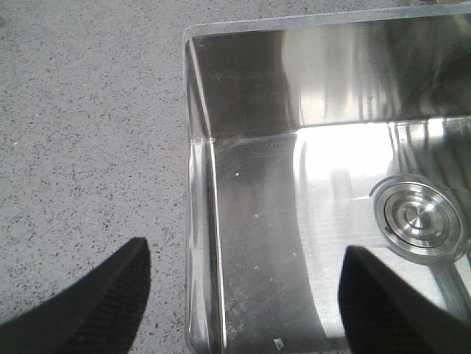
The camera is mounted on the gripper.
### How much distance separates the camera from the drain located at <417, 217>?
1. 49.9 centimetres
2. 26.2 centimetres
1

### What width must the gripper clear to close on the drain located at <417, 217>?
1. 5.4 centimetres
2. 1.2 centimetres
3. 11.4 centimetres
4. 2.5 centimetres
3

